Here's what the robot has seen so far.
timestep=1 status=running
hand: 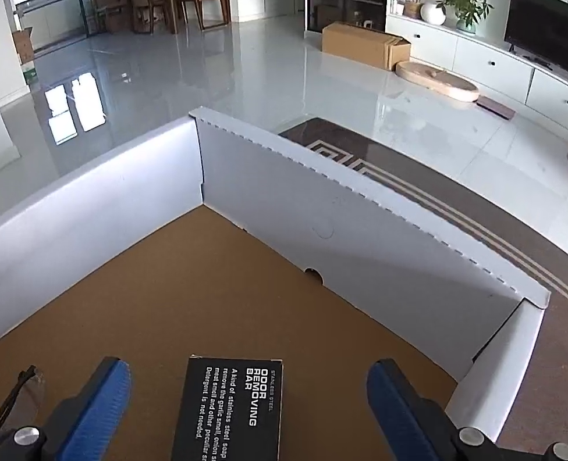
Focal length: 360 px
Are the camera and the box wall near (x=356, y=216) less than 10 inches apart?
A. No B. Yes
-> B
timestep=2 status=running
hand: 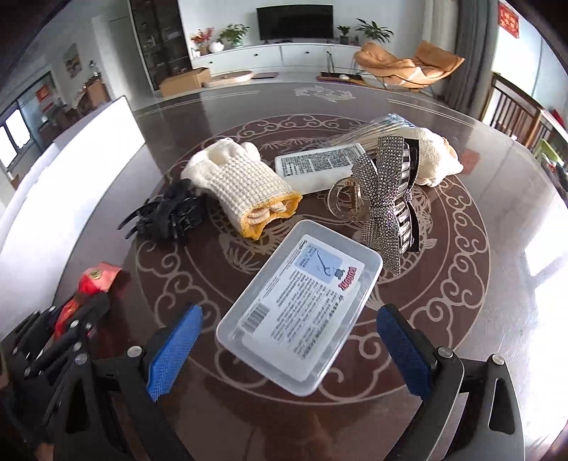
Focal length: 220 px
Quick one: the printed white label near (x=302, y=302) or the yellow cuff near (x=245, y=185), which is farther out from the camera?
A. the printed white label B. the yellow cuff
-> B
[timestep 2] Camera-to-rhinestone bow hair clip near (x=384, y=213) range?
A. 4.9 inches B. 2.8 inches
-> A
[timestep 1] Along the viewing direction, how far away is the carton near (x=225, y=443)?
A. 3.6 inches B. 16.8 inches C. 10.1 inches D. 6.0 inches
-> D
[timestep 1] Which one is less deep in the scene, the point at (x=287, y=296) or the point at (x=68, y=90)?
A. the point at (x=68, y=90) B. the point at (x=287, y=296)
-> B
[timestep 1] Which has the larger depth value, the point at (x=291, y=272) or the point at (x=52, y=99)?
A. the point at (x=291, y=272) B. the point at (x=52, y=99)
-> B
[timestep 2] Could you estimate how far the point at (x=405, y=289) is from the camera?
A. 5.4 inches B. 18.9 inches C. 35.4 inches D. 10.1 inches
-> A
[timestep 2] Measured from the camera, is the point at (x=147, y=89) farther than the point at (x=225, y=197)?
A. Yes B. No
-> A
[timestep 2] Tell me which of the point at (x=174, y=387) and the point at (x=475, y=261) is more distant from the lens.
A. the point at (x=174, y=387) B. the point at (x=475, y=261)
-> B
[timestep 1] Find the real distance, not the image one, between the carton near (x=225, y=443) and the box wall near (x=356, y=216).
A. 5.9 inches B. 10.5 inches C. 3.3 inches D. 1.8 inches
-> A
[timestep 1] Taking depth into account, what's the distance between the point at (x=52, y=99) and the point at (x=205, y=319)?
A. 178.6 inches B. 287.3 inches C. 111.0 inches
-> C
